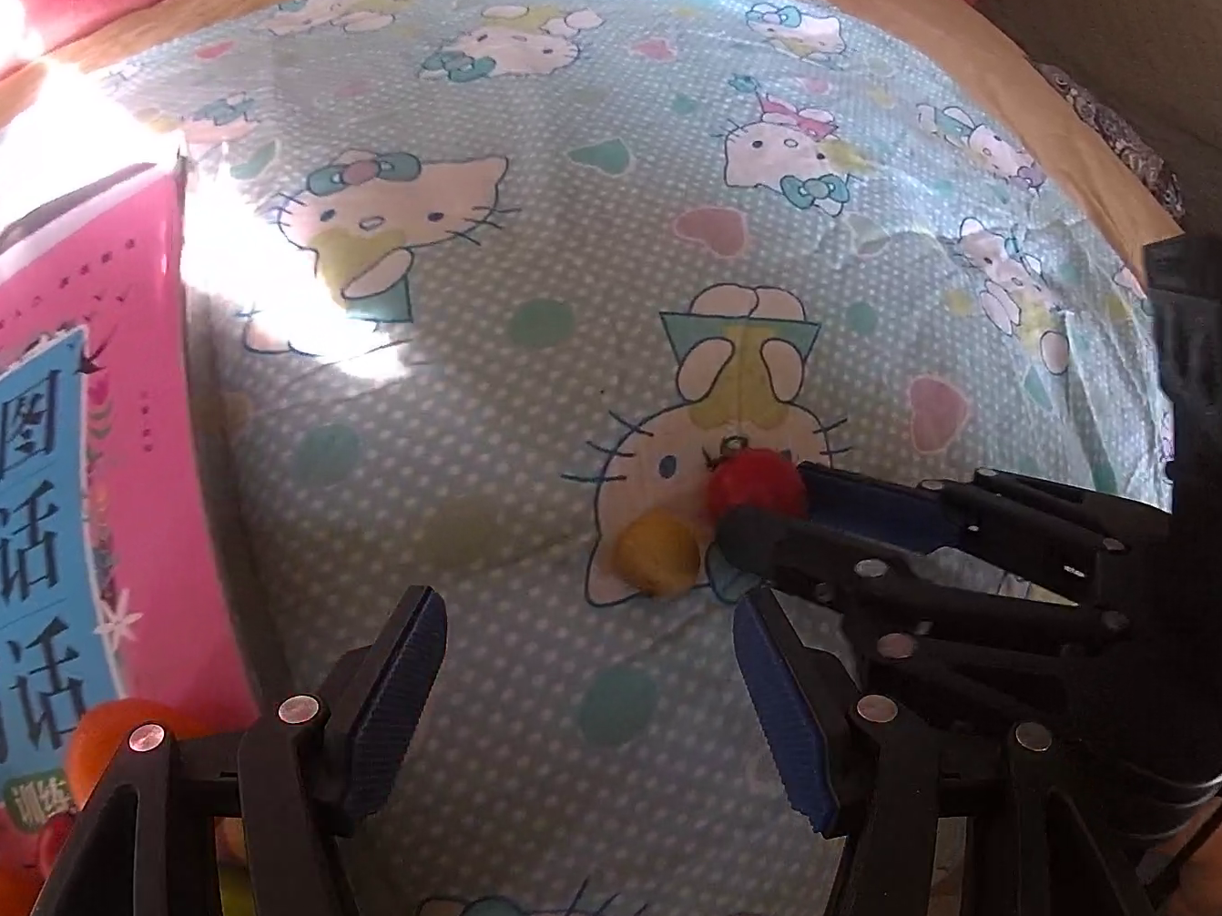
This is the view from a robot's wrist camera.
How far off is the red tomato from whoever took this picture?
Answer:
The red tomato sits about 6.2 inches away.
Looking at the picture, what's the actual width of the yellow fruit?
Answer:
I'd put it at 1.0 inches.
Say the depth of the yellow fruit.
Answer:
5.8 inches, roughly.
